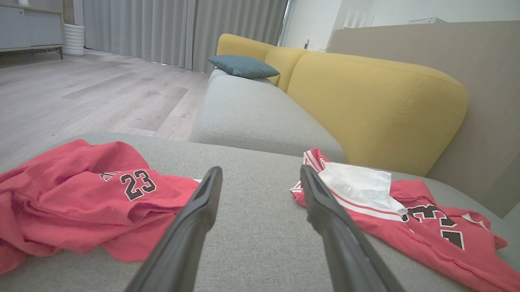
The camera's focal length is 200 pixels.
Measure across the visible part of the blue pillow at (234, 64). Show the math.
Actual span ~ 65.5 cm
Edges: (208, 59), (279, 73)
Span in the image = sqrt((279 - 208)**2 + (73 - 59)**2) = 72 px
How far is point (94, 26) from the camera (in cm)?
291.6
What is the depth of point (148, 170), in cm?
24.8
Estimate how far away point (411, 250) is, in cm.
26.9
